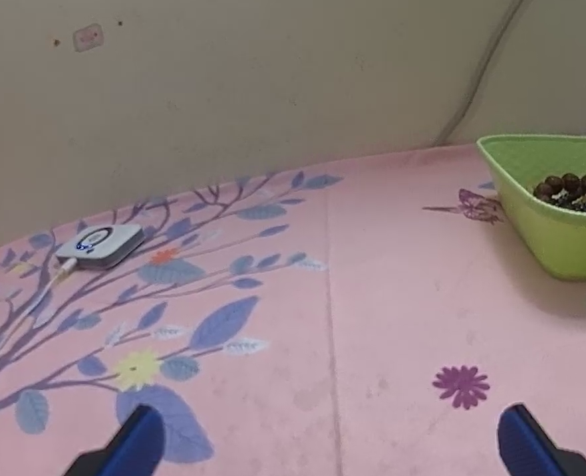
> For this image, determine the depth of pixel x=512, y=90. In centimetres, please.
It's about 39.9 centimetres away.
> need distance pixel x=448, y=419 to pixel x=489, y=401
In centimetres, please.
They're about 2.1 centimetres apart.
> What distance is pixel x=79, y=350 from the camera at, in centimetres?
I'd say 24.3 centimetres.
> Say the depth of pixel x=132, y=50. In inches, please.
Maybe 14.7 inches.
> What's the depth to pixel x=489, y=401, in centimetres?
That's 15.4 centimetres.
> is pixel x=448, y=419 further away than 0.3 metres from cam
No
